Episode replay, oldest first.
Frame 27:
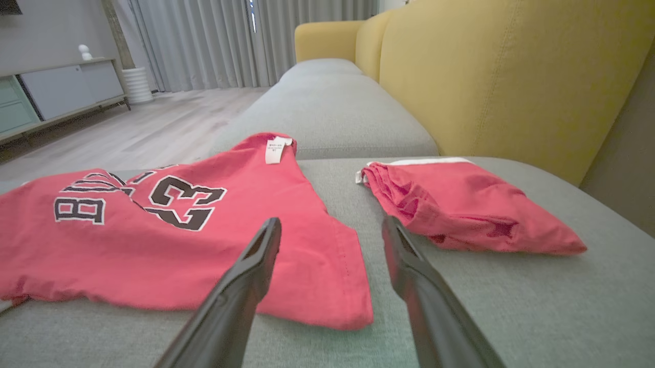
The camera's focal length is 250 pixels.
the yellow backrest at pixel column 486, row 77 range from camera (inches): 18.1
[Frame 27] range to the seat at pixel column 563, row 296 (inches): 6.9
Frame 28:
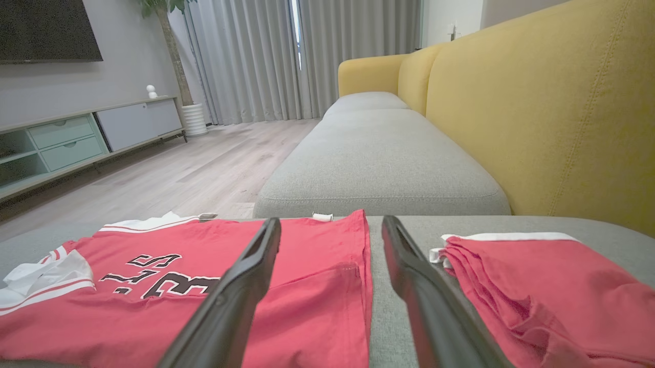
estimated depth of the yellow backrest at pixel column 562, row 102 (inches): 15.7
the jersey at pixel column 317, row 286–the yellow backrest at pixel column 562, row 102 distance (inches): 19.6
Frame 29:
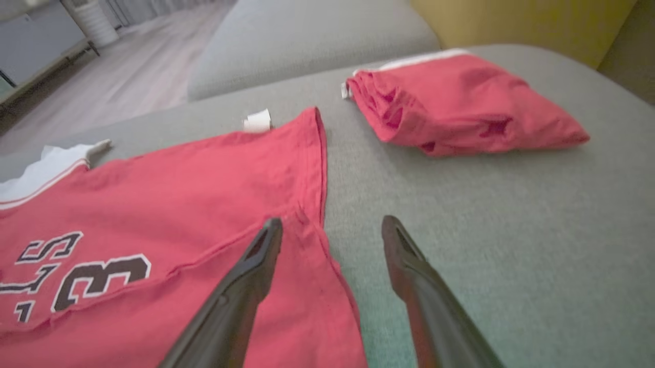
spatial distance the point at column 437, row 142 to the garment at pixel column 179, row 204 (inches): 8.1
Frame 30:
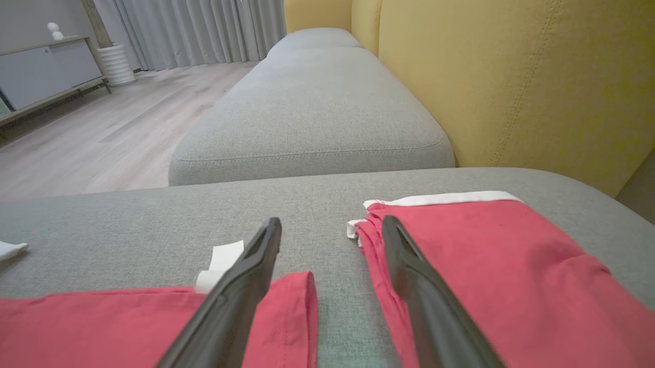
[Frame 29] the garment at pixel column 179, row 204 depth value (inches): 7.9
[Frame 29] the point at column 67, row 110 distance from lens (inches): 58.9
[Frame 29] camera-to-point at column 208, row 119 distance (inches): 12.1
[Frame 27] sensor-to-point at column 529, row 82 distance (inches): 16.9
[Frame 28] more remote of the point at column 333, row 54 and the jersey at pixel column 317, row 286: point at column 333, row 54
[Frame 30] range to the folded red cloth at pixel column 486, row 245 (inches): 6.4
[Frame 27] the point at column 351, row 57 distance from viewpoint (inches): 94.2
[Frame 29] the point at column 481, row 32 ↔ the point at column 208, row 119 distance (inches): 19.1
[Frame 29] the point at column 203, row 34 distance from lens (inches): 77.8
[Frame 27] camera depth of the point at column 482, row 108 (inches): 19.0
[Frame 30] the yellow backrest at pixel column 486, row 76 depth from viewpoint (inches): 15.7
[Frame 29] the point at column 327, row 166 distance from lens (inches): 8.5
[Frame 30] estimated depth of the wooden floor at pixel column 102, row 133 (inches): 59.0
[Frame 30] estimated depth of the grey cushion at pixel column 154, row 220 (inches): 9.7
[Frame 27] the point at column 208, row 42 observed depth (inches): 122.2
